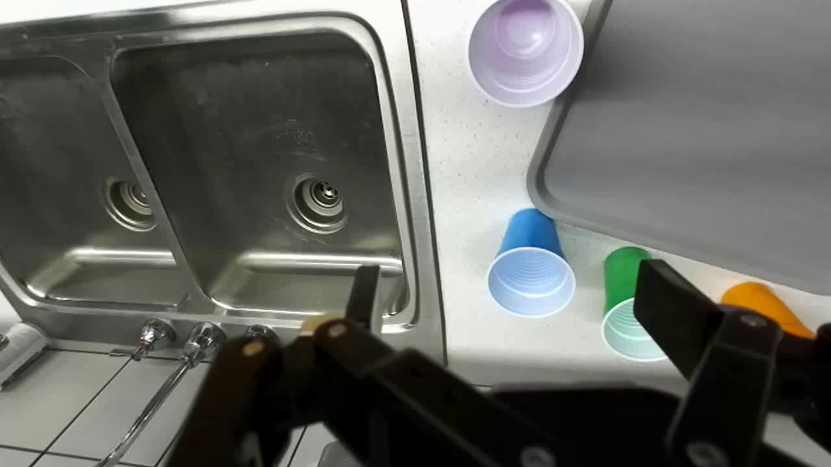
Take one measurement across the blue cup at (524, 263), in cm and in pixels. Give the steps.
True span ≈ 11.2 cm
Opposite edges: (509, 224), (544, 316)
Span in the image = √((544 - 509)² + (316 - 224)²) = 98 px
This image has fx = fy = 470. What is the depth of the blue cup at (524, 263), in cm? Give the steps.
Depth = focal length × true span / span in the image = 470 × 11.2 / 98 = 53.7 cm
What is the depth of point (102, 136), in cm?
79.6
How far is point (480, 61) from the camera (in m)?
0.421
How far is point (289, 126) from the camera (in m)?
0.735
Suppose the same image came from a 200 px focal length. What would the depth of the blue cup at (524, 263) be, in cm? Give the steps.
Depth = focal length × true span / span in the image = 200 × 11.2 / 98 = 22.9 cm
